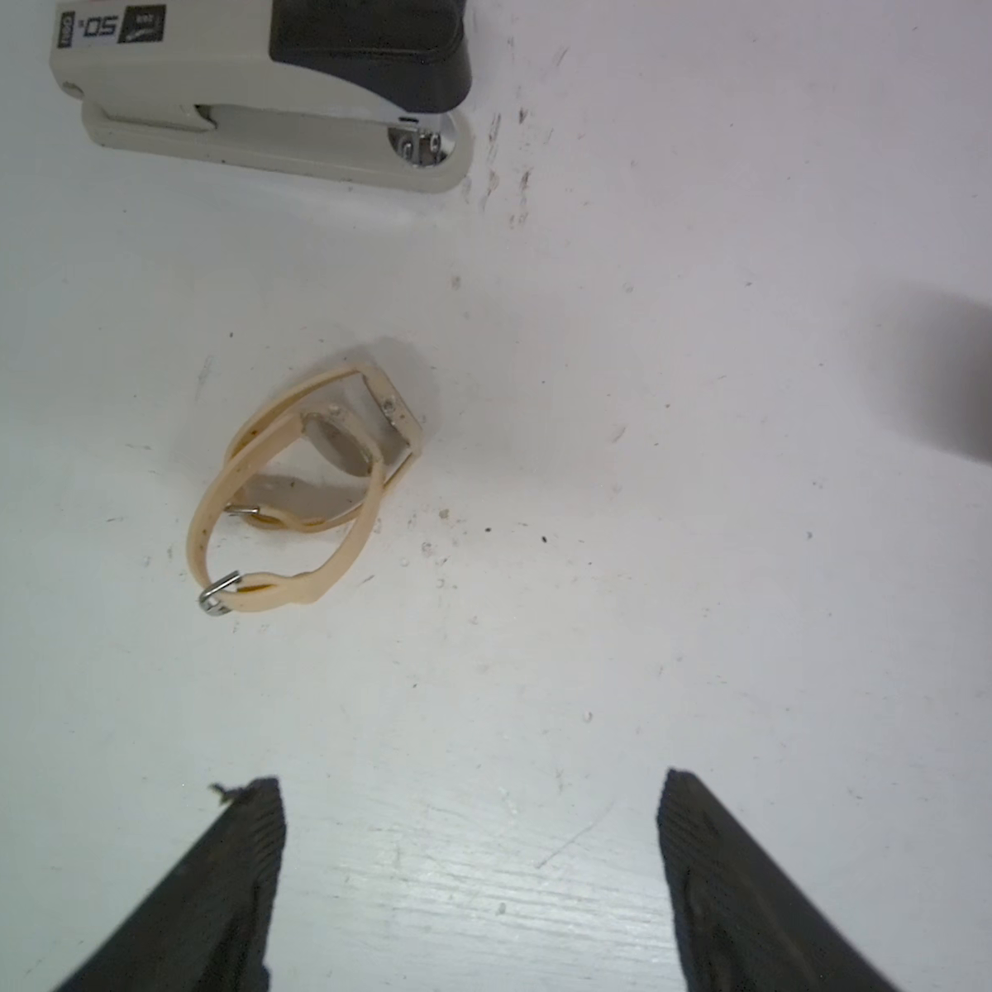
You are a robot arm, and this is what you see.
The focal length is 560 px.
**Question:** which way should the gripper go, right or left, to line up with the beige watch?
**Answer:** left

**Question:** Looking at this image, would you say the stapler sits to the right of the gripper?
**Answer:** No

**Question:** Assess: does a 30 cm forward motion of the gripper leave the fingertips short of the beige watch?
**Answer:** No

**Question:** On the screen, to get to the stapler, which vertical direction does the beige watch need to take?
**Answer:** up

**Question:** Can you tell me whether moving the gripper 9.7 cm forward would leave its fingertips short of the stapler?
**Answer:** Yes

